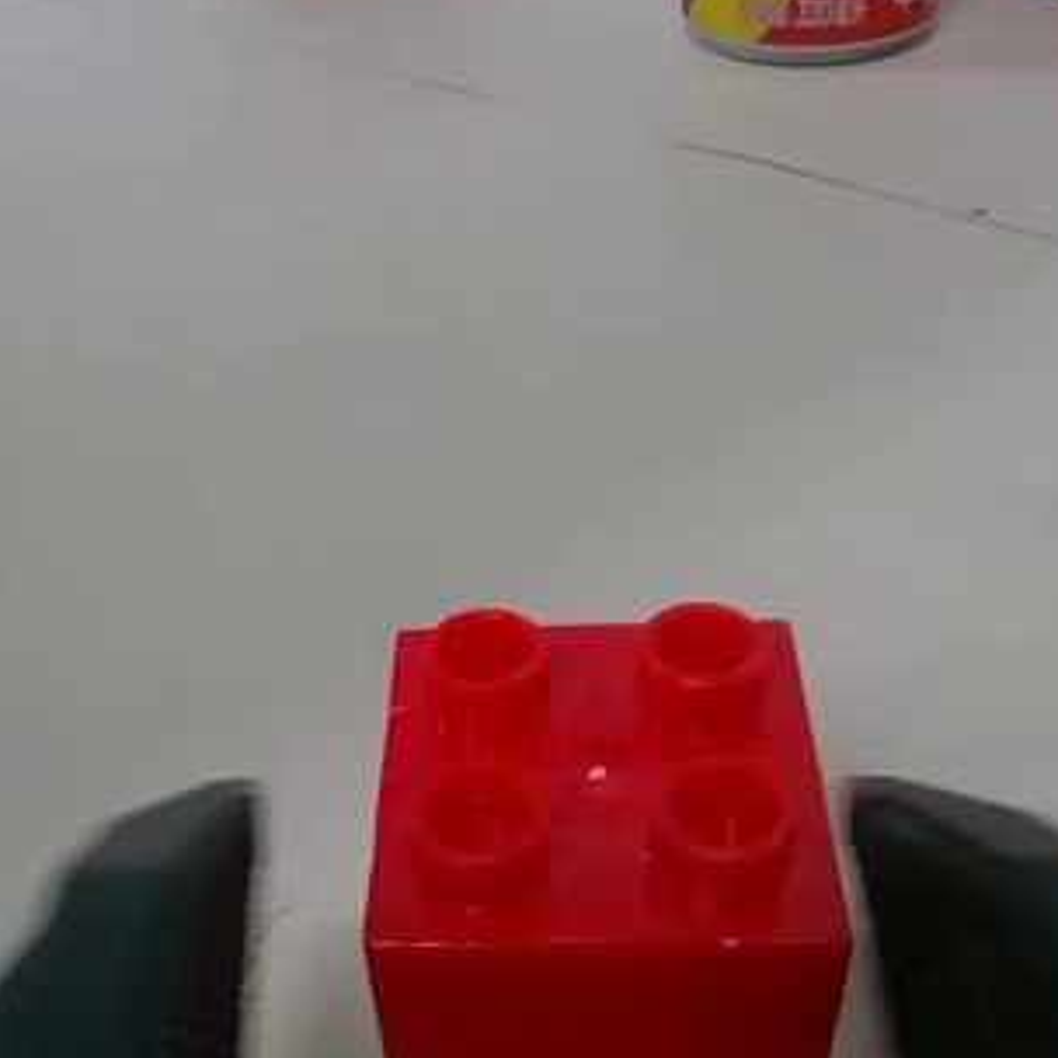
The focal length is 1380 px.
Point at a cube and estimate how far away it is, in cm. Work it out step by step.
Pixel: (603, 903)
Endpoints: (367, 910), (847, 910)
Apparent size = 847 − 367 = 480 px
Physical size ≈ 3.1 cm
Depth = focal length × physical size / apparent size = 1380 × 3.1 / 480 = 8.9 cm
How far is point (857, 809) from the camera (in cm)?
10.6
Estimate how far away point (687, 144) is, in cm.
26.1
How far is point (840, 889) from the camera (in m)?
0.09
